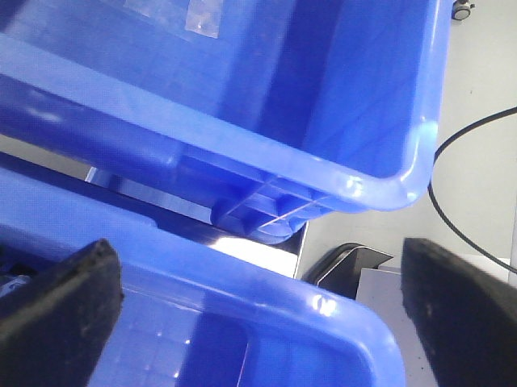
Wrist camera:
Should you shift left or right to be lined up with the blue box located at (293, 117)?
That's right.
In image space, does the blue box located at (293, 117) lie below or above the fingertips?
In the frame, the blue box located at (293, 117) is above the fingertips.
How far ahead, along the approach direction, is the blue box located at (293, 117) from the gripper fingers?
The blue box located at (293, 117): 260 mm.
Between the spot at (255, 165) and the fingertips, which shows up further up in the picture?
In the picture, the spot at (255, 165) appears further up.
